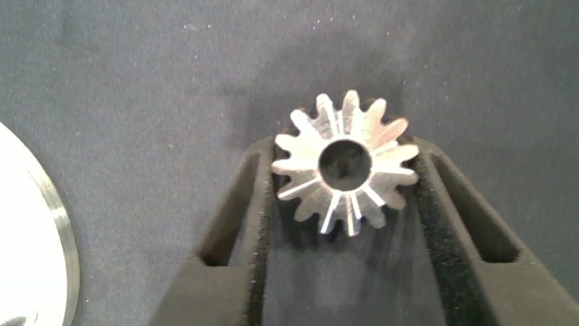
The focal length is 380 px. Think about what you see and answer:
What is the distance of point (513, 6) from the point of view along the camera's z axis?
12.1cm

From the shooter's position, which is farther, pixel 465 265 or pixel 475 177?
pixel 475 177

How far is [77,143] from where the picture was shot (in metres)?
0.141

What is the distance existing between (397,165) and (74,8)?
0.395ft

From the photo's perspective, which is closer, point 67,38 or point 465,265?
point 465,265

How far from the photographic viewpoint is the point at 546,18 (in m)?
0.121

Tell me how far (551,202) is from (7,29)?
0.201 metres

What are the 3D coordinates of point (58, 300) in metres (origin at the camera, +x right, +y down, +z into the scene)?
(-0.087, 0.052, 0.145)

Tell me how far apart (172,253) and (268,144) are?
58 mm

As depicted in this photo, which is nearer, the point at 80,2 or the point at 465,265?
the point at 465,265

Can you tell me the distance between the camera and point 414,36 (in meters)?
0.125

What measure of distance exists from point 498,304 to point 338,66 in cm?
8.8

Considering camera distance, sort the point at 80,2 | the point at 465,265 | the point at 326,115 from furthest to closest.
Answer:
the point at 80,2, the point at 326,115, the point at 465,265

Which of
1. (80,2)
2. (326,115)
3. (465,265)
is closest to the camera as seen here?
(465,265)

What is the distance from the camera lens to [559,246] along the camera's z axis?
0.132 metres

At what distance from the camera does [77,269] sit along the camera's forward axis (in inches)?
5.90

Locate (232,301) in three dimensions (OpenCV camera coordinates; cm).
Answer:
(-1.0, 2.5, 7.0)

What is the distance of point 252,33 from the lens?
13.0cm

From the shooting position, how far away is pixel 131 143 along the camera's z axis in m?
0.140

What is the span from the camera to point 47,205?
14.0 cm

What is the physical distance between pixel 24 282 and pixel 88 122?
0.063 m

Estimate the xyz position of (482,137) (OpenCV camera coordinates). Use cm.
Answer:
(6.7, -0.9, 12.8)
